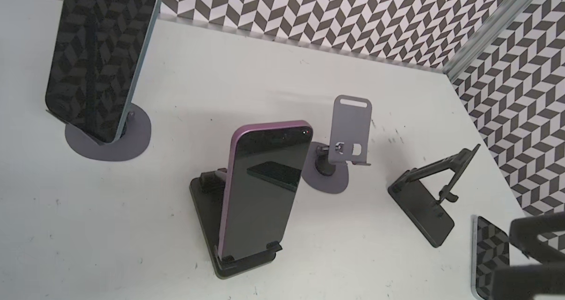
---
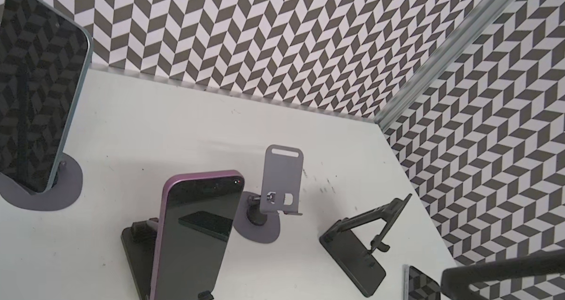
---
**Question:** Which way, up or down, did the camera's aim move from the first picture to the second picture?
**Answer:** up

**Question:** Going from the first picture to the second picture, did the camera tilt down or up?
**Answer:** up

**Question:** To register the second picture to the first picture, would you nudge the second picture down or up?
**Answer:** up

